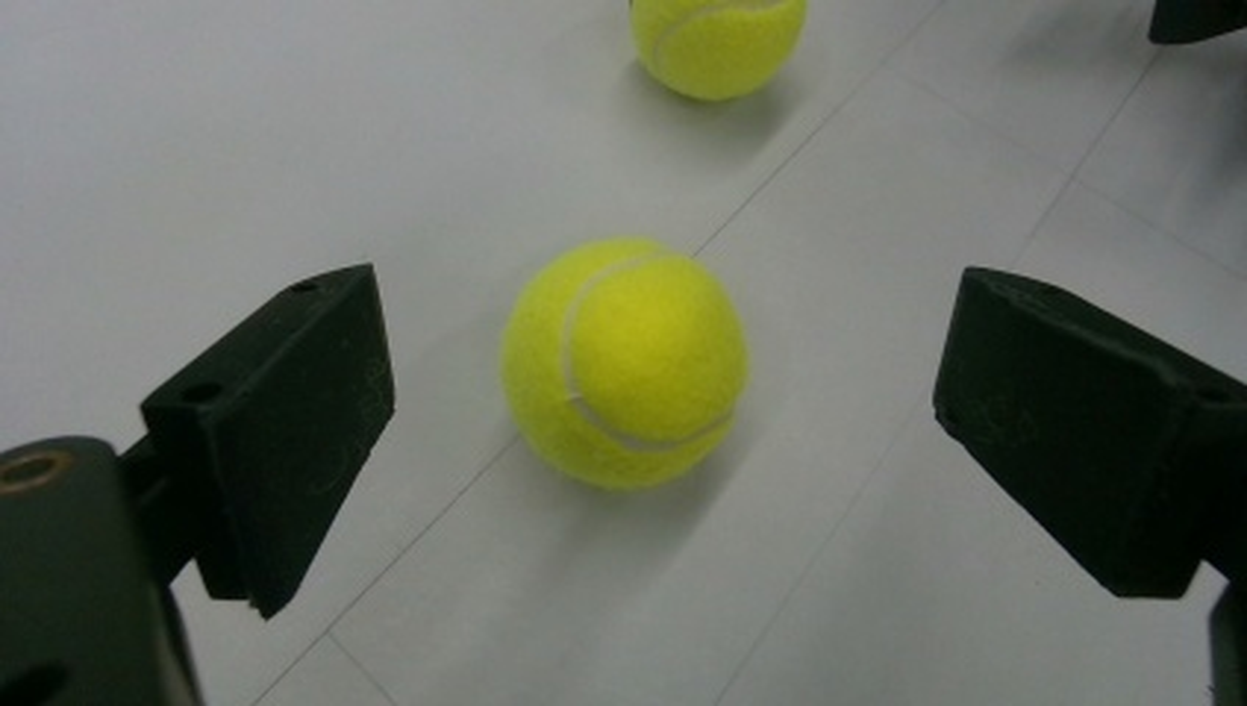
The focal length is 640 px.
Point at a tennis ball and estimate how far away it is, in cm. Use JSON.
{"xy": [624, 360], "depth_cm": 14.5}
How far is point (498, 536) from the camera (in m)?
0.18
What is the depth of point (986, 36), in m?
0.30
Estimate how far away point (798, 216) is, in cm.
24.4
